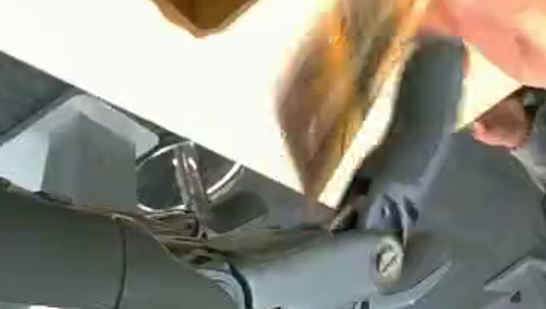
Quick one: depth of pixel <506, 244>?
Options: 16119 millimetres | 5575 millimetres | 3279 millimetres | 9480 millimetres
3279 millimetres
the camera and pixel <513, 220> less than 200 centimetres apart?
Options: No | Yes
No
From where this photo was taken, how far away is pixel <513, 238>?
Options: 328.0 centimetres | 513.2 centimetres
328.0 centimetres
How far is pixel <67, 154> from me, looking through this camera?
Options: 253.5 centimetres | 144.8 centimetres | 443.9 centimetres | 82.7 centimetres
144.8 centimetres
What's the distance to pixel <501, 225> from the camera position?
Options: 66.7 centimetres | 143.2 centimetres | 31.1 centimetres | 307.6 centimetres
307.6 centimetres
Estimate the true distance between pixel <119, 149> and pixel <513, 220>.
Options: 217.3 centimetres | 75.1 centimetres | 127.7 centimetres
217.3 centimetres
